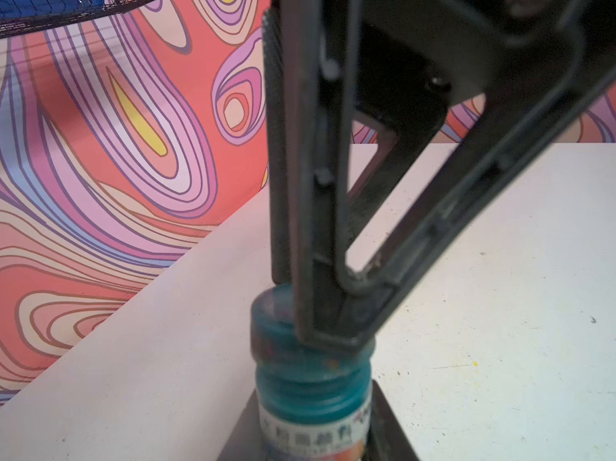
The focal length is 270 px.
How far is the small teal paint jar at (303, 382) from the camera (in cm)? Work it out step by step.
True size: about 2.9 cm
Edges: (256, 382), (371, 382)
Size in pixels = 371 - 256 = 115 px
Depth = focal length * true size / size in pixels = 270 * 2.9 / 115 = 6.8 cm
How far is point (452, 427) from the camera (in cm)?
24.0
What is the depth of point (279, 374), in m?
0.07
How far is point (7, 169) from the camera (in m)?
0.39
